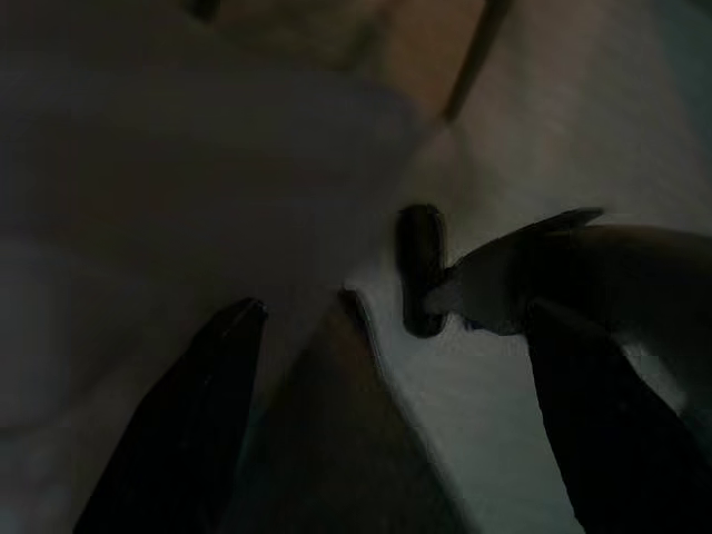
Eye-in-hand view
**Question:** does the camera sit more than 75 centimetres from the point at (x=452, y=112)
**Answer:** no

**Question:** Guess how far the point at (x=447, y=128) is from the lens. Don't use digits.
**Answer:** fifty-nine centimetres

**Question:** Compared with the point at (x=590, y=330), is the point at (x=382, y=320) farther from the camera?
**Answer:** yes

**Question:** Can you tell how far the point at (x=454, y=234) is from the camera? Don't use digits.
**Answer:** sixty-one centimetres

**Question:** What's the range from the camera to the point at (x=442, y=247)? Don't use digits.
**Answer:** fifty-eight centimetres

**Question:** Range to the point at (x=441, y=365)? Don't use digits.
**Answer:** sixty-two centimetres

